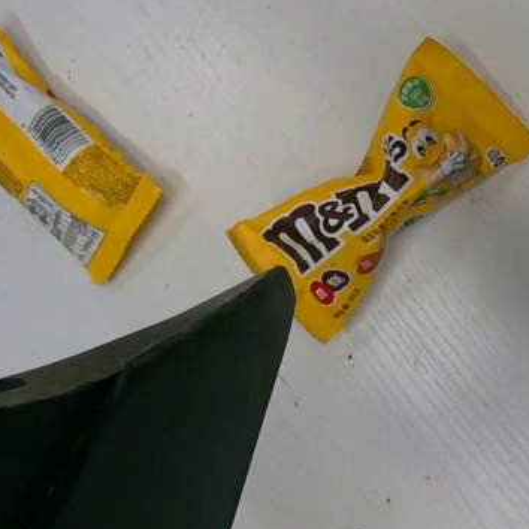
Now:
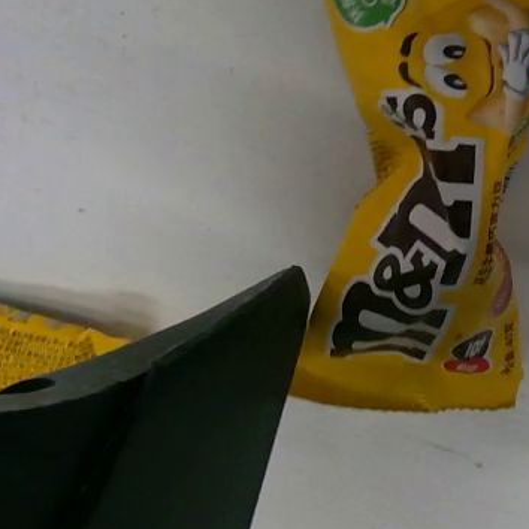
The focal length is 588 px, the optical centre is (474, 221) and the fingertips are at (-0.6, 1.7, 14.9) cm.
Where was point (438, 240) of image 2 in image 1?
[362, 207]
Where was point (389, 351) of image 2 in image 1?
[290, 256]
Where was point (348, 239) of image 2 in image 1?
[319, 186]
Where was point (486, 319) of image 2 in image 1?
[352, 266]
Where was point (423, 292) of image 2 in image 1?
[337, 225]
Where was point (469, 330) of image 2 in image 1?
[340, 265]
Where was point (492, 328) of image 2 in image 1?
[350, 277]
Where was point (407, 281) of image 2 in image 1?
[334, 215]
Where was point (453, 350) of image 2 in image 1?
[324, 273]
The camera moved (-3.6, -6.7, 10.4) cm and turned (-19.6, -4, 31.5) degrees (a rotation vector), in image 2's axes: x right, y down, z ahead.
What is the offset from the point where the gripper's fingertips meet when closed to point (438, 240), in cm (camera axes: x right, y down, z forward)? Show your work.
In image 1: (362, 207)
Lens distortion: small
With the camera's turn undone = (362, 207) rotated by (19.6, 4, -31.5) degrees = (352, 62)
Disparity in y = 62 − 240 = -178 px
Pixels from centre = 62 − 221 = -159 px
Depth = (focal length × move down − pixels from centre × move ahead) ÷ disparity = (588 × (-6.7) − (-159) × 10.4) ÷ (-178) = (-3939.6 − (-1653.6)) ÷ (-178) = -2286 ÷ (-178) = 12.8 cm
Right of the camera = (x − centre x) × depth ÷ focal length = (438 − 474) × 12.8 ÷ 588 = -0.8 cm
Down from the camera = (y − centre y) × depth ÷ focal length = (240 − 221) × 12.8 ÷ 588 = 0.4 cm
Offset = (right, down, depth) − fingertips = (-0.8, 0.4, 12.8) − (-0.6, 1.7, 14.9) = (-0.2, -1.3, -2.1) cm
Between the fingers? no
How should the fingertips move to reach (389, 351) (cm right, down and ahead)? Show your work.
In image 1: (290, 256)
Lens distortion: small
With the camera's turn undone = (290, 256) rotated by (19.6, 4, -31.5) degrees = (322, 143)
Disparity in y = 143 − 351 = -208 px
Pixels from centre = 143 − 221 = -78 px
Depth = (focal length × move down − pixels from centre × move ahead) ÷ disparity = (588 × (-6.7) − (-78) × 10.4) ÷ (-208) = (-3939.6 − (-811.2)) ÷ (-208) = -3128.4 ÷ (-208) = 15.0 cm
Right of the camera = (x − centre x) × depth ÷ focal length = (389 − 474) × 15.0 ÷ 588 = -2.2 cm
Down from the camera = (y − centre y) × depth ÷ focal length = (351 − 221) × 15.0 ÷ 588 = 3.3 cm
Offset = (right, down, depth) − fingertips = (-2.2, 3.3, 15.0) − (-0.6, 1.7, 14.9) = (-1.6, 1.6, 0.1) cm
Between the fingers? maybe
